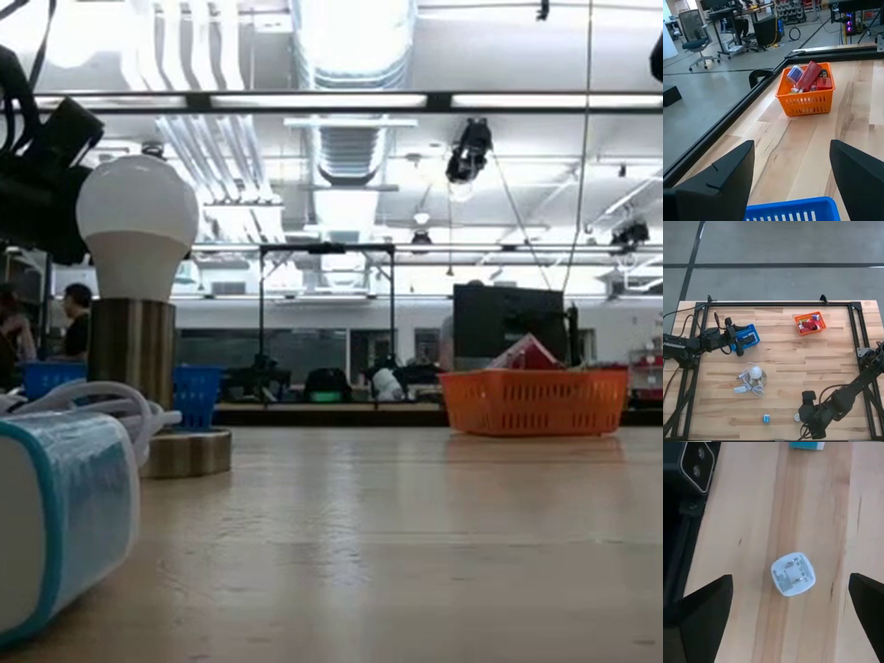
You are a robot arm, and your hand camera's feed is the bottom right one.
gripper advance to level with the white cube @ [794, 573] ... 3.7 cm
